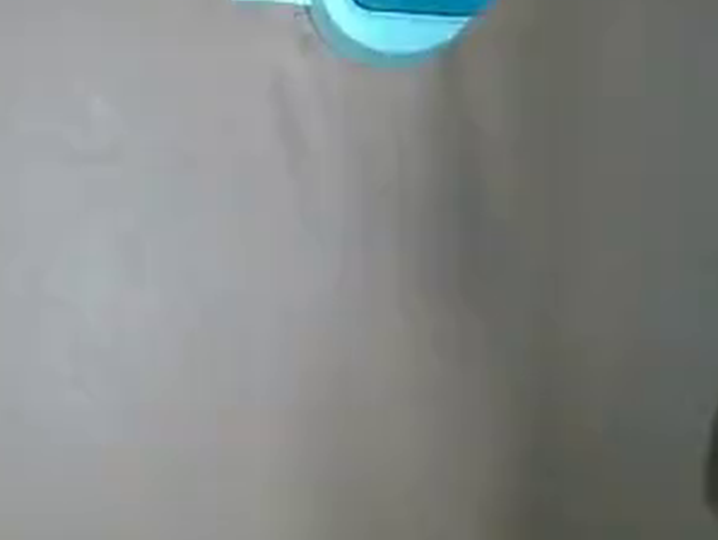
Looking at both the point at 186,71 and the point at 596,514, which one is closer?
the point at 186,71

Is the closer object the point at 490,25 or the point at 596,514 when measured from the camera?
the point at 490,25

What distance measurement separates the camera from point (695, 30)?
1.831 ft

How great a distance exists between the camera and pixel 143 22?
0.532 m

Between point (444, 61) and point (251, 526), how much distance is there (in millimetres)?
325

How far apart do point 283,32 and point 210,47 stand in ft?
0.140

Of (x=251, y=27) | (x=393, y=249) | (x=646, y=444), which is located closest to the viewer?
(x=251, y=27)

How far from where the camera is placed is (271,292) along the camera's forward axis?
1.908 ft

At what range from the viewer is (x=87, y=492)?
2.001 ft

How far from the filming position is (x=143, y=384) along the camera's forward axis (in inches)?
23.30

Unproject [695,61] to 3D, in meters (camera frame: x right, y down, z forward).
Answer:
(0.188, -0.119, 0.563)

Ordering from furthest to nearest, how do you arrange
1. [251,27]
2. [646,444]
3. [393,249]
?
[646,444]
[393,249]
[251,27]

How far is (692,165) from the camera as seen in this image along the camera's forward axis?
580 millimetres

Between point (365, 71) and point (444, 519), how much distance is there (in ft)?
0.972

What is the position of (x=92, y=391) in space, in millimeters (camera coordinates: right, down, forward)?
(-173, 79, 591)

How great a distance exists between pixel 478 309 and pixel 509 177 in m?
0.084

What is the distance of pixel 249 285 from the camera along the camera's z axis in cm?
57.9

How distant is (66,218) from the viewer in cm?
55.9

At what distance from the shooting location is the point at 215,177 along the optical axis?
0.559 meters

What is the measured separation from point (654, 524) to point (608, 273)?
17.5 cm

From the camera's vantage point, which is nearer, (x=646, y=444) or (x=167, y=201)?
(x=167, y=201)

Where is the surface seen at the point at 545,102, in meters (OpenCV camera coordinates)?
(0.106, -0.097, 0.563)

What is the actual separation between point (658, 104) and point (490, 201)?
10.9cm
